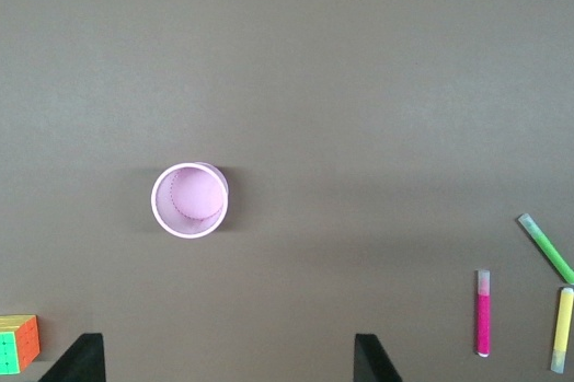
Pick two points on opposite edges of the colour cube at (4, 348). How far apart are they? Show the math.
Physical size ≈ 7.9 cm
Edge pixels: (2, 317), (7, 373)
Size in the image = √((7 - 2)² + (373 - 317)²) = 56 px
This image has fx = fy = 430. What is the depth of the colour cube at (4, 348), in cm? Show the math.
Distance from the camera = focal length × physical size / size in the image = 430 × 7.9 / 56 = 60.7 cm
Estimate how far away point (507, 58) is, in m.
0.58
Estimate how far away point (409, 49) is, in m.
0.58
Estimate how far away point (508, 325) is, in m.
0.64
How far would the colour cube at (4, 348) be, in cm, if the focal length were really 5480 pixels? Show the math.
Distance from the camera = focal length × physical size / size in the image = 5480 × 7.9 / 56 = 773.1 cm
